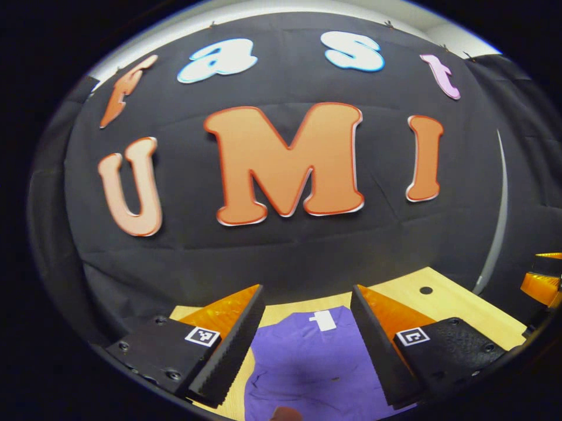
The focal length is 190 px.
Query: How far does the camera sit from the point at column 331, row 149? Round it. Tell me briefly.
Result: Close to 42 cm.
Query: How far is it from the point at column 247, row 99 over to the white tag located at column 322, row 320? Round it. Tell me briefly.
Result: Roughly 77 cm in a straight line.
Query: Quick one: how much further out is the white tag located at column 322, row 320 than the point at column 377, row 171? Round it. Tell me briefly.
Result: by 8 cm
Query: Tell me the distance between the point at column 331, row 149 and the point at column 377, row 171. Round it. Answer in a sentence.
Result: The distance is about 14 cm.
Query: What is the Euclidean distance between the point at column 248, row 123 and the point at column 204, row 175? Round it. Tell me briefly.
Result: Around 19 cm, point to point.
Query: Is the point at column 266, row 146 less than 26 cm out from the lens?
Result: no
Query: How far away does the point at column 248, row 123 sit from the point where this was shot? Round it. Tell me briefly.
Result: 41 cm, roughly.
Query: What depth would a depth sensor at the camera report for the point at column 204, row 175? Round it. Tell me briefly.
Result: 45 cm.
